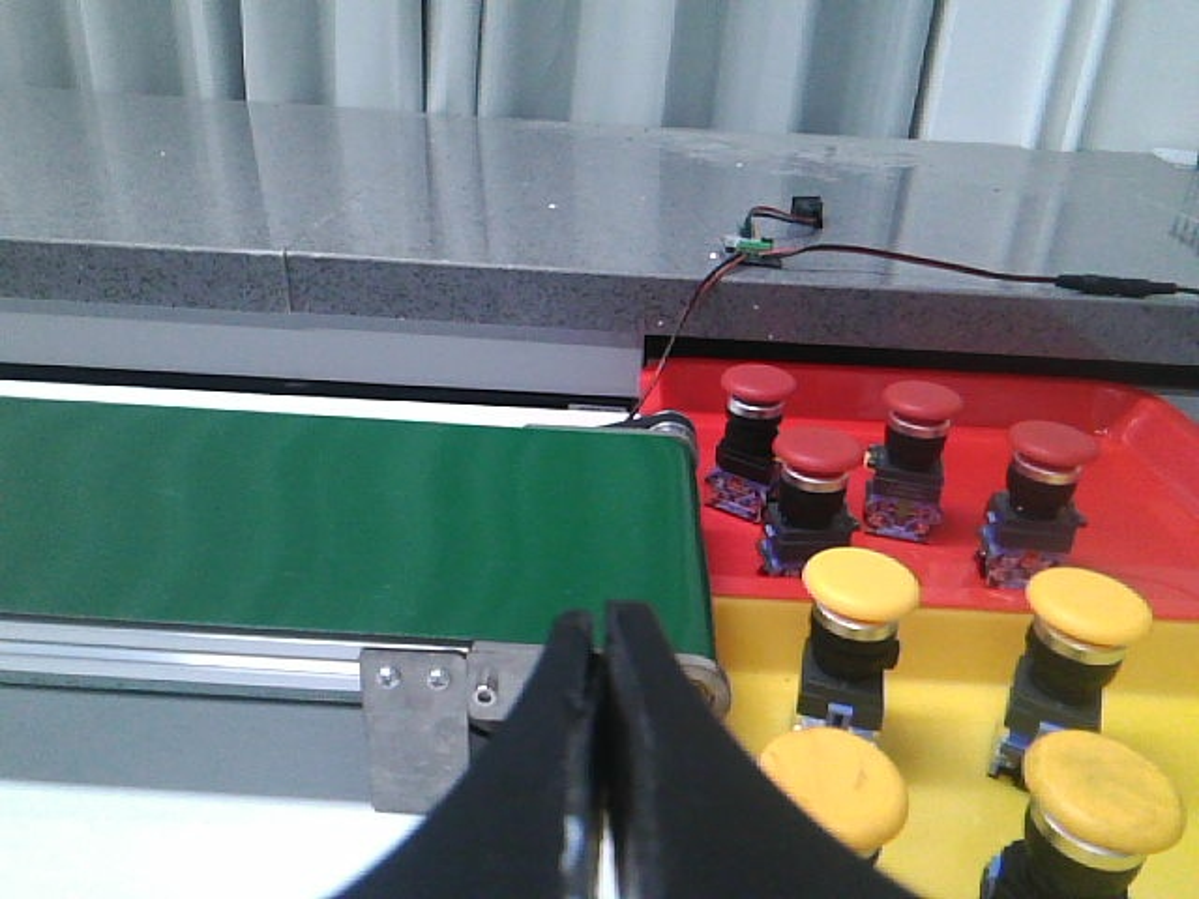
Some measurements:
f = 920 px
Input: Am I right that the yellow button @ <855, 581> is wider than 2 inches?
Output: no
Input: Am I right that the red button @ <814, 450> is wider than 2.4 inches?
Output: no
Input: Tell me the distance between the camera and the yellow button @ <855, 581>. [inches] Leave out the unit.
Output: 12.2
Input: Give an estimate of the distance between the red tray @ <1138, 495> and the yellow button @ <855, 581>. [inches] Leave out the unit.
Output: 12.1
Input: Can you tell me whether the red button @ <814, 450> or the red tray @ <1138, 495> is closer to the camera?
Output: red button
